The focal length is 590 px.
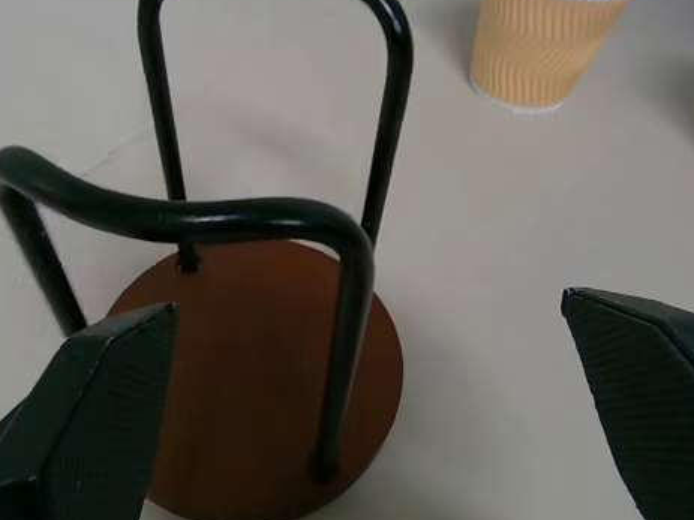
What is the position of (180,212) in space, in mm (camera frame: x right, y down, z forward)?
(-22, -6, 76)

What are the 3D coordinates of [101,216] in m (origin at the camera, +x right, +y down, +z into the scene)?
(-0.032, -0.006, 0.075)

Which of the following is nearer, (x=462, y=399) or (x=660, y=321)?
(x=660, y=321)

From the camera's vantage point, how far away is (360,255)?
9.6 centimetres

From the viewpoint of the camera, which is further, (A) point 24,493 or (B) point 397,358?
(B) point 397,358

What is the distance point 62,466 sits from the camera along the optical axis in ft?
0.200

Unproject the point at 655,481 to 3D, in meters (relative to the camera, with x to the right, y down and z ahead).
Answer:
(0.041, 0.029, 0.081)

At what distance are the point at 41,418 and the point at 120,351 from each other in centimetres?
1.6

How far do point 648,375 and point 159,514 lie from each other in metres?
0.137

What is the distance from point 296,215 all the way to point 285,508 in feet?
0.364

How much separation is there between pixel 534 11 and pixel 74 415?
266 millimetres

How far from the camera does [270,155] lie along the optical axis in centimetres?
27.2

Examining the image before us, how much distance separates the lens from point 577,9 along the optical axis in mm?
262

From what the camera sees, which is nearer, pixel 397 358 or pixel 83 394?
pixel 83 394

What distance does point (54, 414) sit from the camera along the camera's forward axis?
6.4 cm

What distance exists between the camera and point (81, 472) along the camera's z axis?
0.213 ft

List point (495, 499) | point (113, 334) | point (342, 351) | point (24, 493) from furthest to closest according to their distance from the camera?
point (495, 499) > point (342, 351) > point (113, 334) > point (24, 493)

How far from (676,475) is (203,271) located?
0.158 meters

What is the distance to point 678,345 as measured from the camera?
0.254 ft

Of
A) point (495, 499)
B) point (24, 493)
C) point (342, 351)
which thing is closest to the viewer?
point (24, 493)

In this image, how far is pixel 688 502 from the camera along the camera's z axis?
2.93 inches

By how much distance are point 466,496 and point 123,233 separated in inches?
5.61

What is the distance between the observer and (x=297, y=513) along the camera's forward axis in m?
0.166
